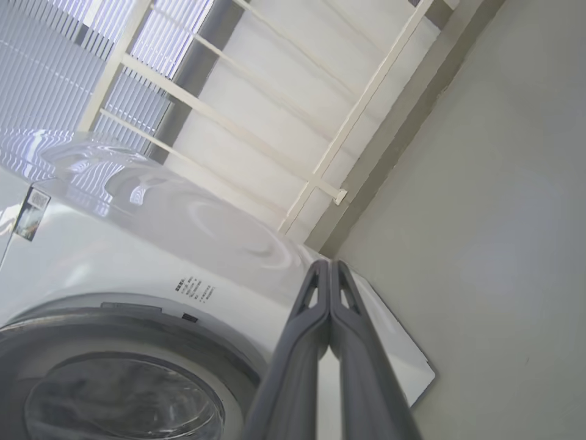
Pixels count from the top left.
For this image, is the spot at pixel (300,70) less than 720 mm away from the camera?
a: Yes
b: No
b: No
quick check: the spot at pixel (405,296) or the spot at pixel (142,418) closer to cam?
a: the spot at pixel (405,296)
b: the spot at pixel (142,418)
b: the spot at pixel (142,418)
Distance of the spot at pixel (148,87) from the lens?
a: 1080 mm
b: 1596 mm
a: 1080 mm
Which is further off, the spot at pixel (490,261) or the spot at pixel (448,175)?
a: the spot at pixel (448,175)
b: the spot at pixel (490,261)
a: the spot at pixel (448,175)
